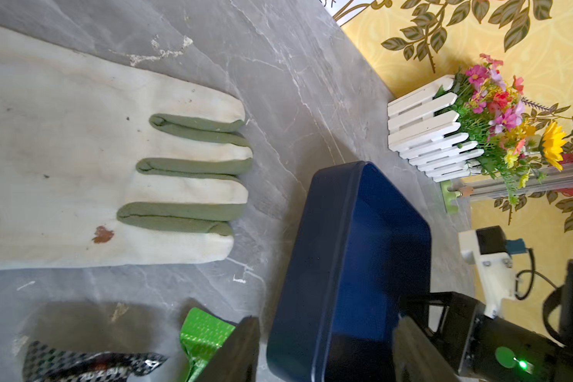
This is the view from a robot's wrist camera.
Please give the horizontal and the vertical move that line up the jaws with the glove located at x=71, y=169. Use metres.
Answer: Left 0.157 m / up 0.024 m
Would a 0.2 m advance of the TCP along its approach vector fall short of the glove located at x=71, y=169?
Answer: No
